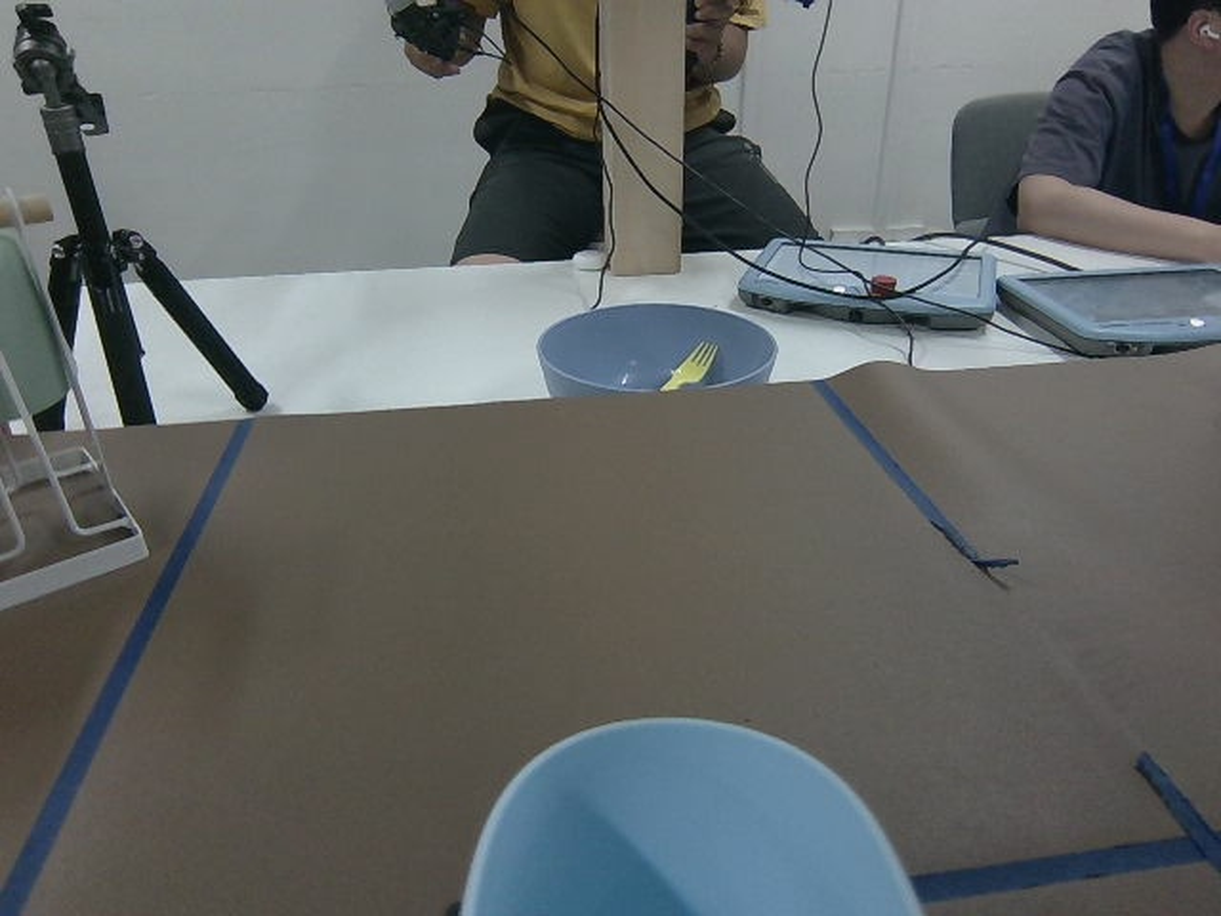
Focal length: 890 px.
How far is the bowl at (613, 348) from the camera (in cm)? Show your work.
Actual span ≈ 19.5 cm
Opposite edges: (538, 354), (772, 340)
Span in the image = √((772 − 538)² + (354 − 340)²) = 234 px
Depth = focal length × actual span / span in the image = 890 × 19.5 / 234 = 74.2 cm
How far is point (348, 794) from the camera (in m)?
0.327
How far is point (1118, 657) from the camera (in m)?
0.387
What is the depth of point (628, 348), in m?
0.797
